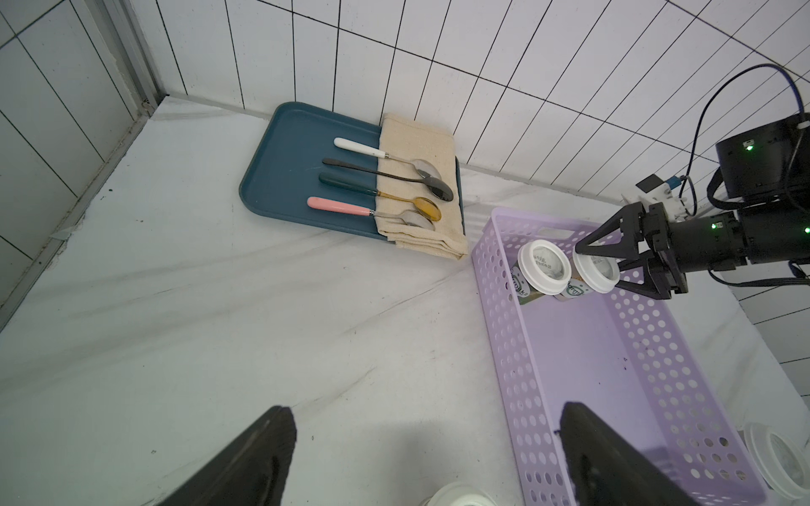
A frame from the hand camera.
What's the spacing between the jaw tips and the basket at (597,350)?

43.3 centimeters.

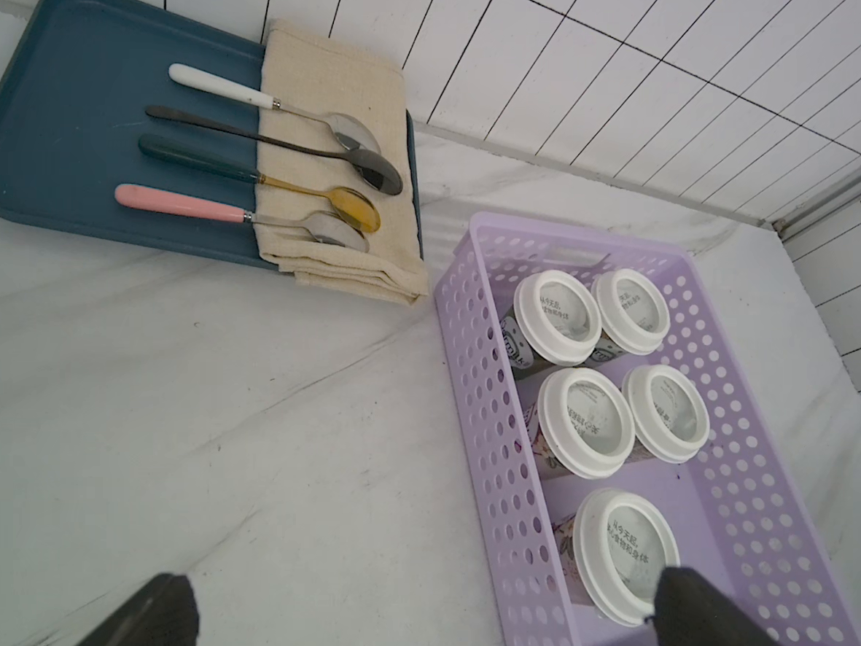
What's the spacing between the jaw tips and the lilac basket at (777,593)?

43.7 centimeters.

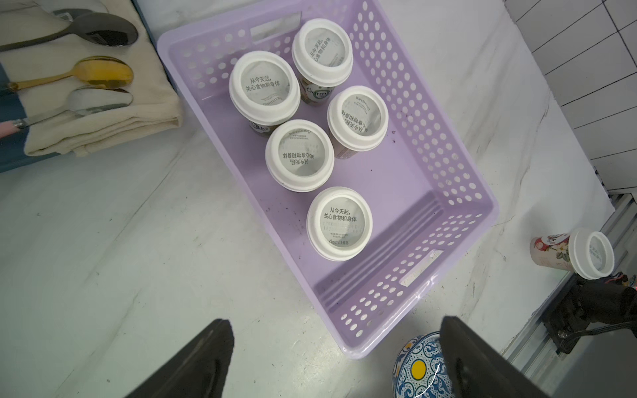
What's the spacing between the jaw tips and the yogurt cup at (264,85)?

21.4 centimeters.

